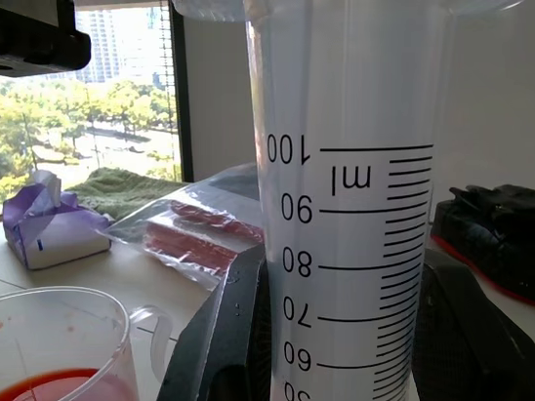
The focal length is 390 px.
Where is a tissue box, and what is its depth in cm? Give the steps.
Position in the image: (49, 229)
Endpoints: (42, 174), (66, 262)
Apparent size = sqrt((66 - 42)^2 + (262 - 174)^2) = 91 px
True size ≈ 11.4 cm
Distance = focal length * true size / apparent size = 390 * 11.4 / 91 = 48.9 cm
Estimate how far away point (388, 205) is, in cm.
6.4
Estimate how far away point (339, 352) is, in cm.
7.3
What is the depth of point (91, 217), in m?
0.485
